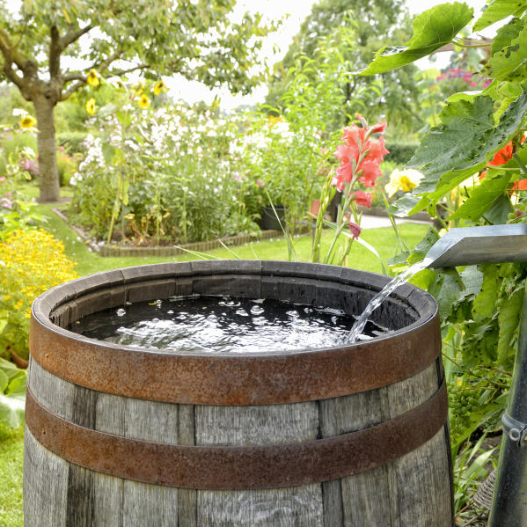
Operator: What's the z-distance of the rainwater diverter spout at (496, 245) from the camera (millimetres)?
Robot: 1126 mm.
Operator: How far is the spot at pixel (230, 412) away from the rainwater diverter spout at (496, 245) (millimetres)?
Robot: 439 mm.
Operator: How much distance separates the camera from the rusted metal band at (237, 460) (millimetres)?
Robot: 1116 mm.
